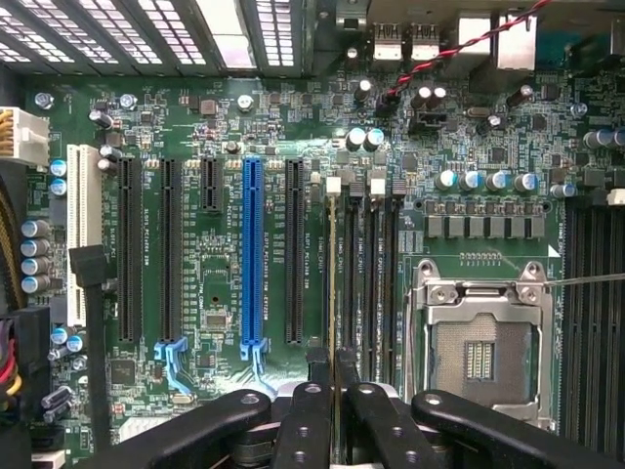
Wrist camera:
**Question:** Not the pixel distance, the real one: how far is the point at 112,61 from the point at 474,297 in centimeters? Tell me briefly.
**Answer:** Somewhere around 21 cm.

**Question:** At what distance from the camera does the point at 474,297 appear in centimeters? Tell me briefly.
**Answer:** 19 cm or so.

**Question:** The point at 324,90 is how far from the camera in centimeters? Tell me briefly.
**Answer:** Roughly 19 cm from the viewpoint.

**Question:** Kindly provide the distance between the point at 113,155 and the point at 30,75. Give it in centimeters. Tell me briefly.
**Answer:** Estimated: 6 cm.

**Question:** What's the range from the camera to the point at 113,155 in centimeters? Tell me briefly.
**Answer:** 19 cm from the camera.

**Question:** How far does the camera sit from the point at 234,86 in centimeters? Tell me briefly.
**Answer:** About 19 cm from the camera.

